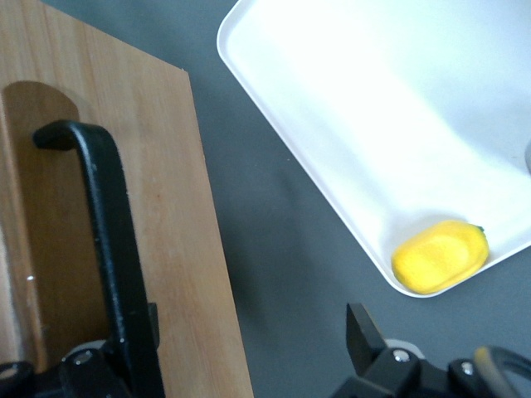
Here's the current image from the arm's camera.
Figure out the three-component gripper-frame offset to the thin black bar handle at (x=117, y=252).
4.1 centimeters left, then 4.1 centimeters up, then 4.4 centimeters back

